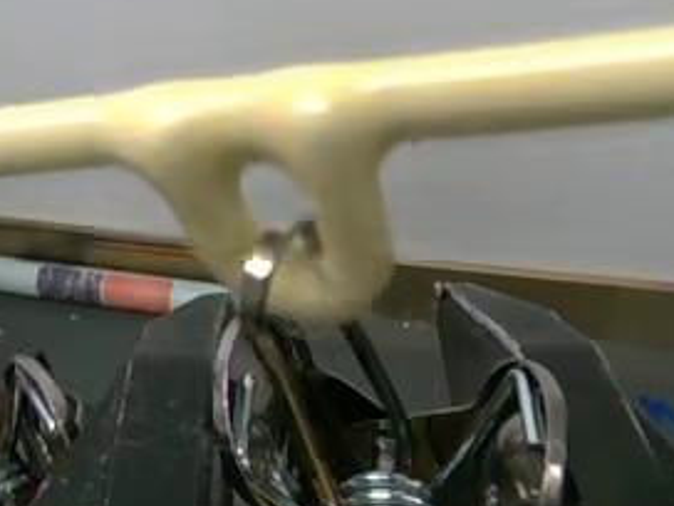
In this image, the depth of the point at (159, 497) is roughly 2.6 inches.
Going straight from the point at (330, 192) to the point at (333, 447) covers 1.0 inches.
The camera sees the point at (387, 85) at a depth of 2.8 inches.
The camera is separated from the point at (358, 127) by 2.8 inches.
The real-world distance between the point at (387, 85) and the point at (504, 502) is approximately 1.3 inches.
